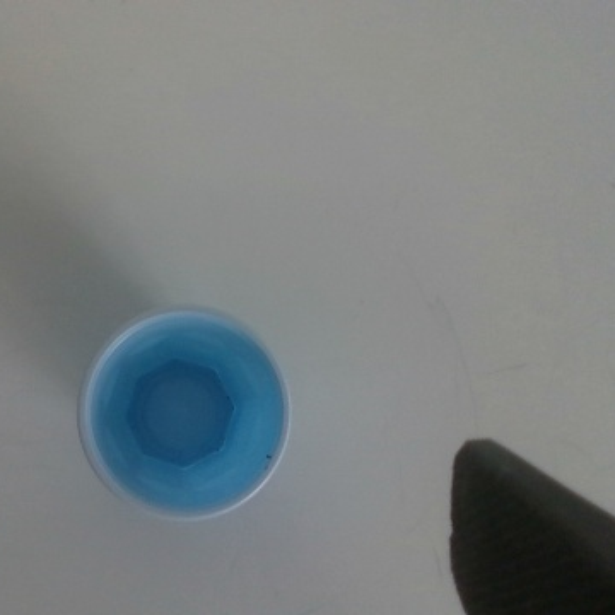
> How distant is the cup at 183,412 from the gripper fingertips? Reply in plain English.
The cup at 183,412 sits 22.1 centimetres from the gripper's fingertips.
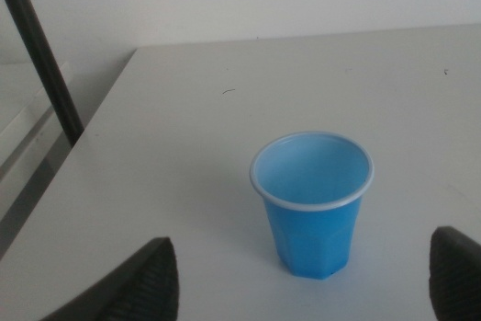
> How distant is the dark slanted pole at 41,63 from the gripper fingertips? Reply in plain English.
The dark slanted pole at 41,63 sits 39.3 centimetres from the gripper's fingertips.
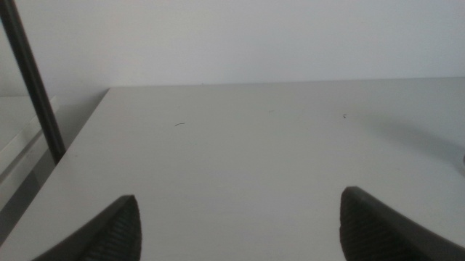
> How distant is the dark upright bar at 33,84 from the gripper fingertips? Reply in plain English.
The dark upright bar at 33,84 sits 38.9 centimetres from the gripper's fingertips.
